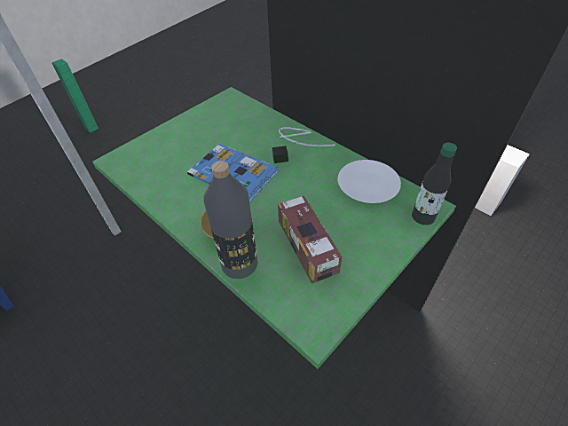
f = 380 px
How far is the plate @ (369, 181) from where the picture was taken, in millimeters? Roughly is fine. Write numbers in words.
one thousand eighty-nine millimetres
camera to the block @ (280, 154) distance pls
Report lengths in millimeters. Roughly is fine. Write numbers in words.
one thousand one hundred thirty-five millimetres
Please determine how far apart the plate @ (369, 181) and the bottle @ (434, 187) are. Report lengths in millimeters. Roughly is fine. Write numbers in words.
two hundred thirty millimetres
